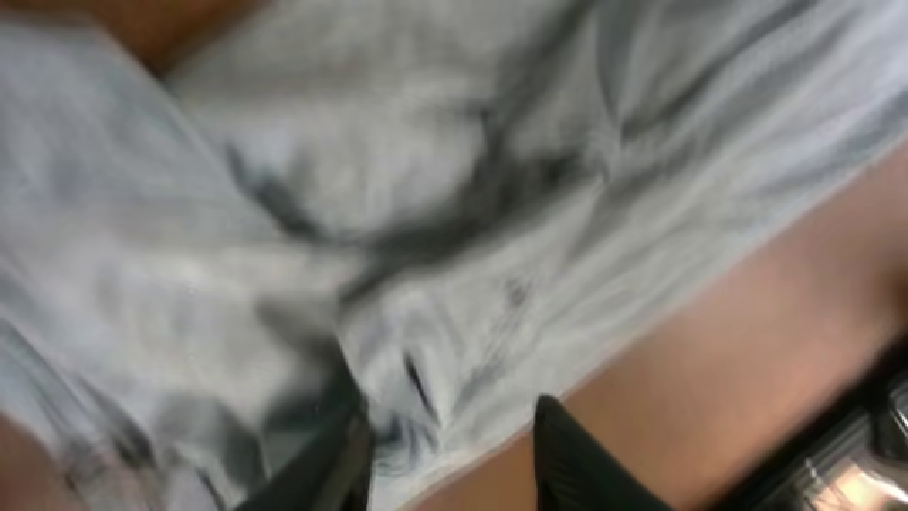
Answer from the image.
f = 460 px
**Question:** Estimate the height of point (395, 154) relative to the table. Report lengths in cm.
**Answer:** It's 0.0 cm up.

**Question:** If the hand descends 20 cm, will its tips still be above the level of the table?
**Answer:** Nope.

